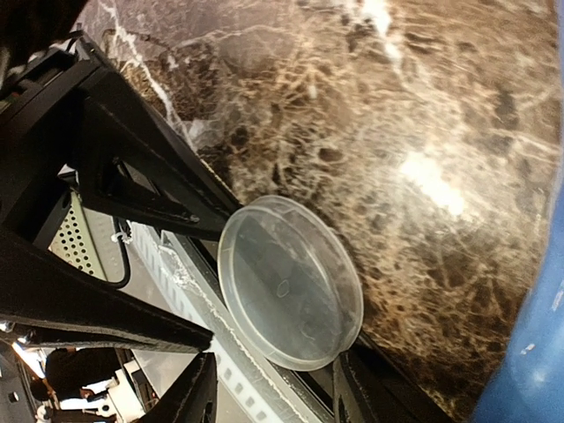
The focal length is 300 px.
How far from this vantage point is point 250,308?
115 mm

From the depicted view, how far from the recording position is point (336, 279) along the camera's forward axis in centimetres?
8.5

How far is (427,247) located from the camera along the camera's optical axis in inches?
2.57

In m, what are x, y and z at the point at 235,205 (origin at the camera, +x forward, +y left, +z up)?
(0.117, 0.015, 0.002)

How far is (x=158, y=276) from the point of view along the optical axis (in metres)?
0.210

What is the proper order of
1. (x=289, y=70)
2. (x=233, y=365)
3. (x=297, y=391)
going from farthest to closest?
(x=233, y=365)
(x=297, y=391)
(x=289, y=70)

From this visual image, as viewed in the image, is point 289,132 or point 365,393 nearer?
point 365,393

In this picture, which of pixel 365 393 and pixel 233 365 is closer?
pixel 365 393

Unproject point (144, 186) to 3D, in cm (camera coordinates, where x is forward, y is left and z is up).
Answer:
(12.9, 5.9, 1.2)

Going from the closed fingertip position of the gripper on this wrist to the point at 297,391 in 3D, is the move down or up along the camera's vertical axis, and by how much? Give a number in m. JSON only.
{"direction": "down", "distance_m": 0.029}

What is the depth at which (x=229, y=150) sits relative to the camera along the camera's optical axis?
114 mm

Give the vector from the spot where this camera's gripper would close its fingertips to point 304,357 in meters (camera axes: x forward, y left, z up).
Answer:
(0.006, -0.011, 0.000)

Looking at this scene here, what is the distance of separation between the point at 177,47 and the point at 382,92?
0.354ft

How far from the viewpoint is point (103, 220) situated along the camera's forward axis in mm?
349

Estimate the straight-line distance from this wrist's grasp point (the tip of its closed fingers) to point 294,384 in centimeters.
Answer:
3.7

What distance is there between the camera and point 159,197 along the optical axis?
0.405 feet

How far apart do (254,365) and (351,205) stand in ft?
0.323

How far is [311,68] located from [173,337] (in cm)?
8.5

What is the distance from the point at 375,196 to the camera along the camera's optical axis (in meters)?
0.073

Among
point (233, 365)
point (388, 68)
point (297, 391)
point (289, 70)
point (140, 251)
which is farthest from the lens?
point (140, 251)

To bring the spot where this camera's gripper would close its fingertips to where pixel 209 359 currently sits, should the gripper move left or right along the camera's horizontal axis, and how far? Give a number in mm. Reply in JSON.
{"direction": "left", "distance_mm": 22}

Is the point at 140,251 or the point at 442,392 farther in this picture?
the point at 140,251

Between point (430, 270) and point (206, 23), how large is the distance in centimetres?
12.0

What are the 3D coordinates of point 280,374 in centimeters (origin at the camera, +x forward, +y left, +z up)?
(12.5, -0.3, -7.5)

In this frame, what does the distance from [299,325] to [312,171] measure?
5.3cm

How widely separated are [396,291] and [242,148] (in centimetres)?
7.0

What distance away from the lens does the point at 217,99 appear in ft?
0.366
